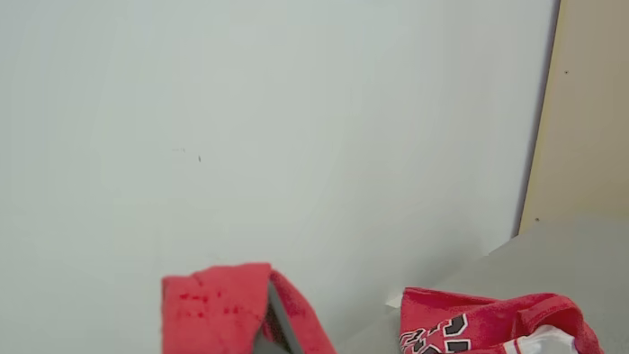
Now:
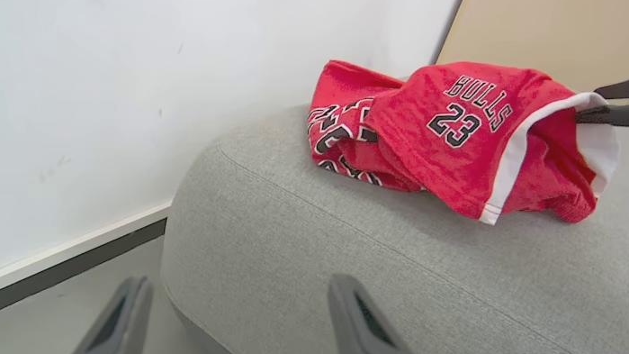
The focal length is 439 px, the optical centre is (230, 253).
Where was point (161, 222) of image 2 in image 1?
out of view
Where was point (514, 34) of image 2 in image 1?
[602, 173]
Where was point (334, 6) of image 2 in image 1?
[411, 200]
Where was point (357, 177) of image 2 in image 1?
out of view
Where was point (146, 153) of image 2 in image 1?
out of view
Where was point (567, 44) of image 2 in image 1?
out of view
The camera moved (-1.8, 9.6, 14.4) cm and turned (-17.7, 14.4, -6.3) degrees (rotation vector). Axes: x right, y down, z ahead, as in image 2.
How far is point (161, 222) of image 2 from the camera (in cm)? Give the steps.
Same point in image 1: out of view, so can't triangulate
Estimated depth ≈ 85.6 cm
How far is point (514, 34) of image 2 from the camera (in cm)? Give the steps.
Same point in image 1: (602, 173)
Lens distortion: too large to triangulate
Estimated depth ≈ 130.0 cm
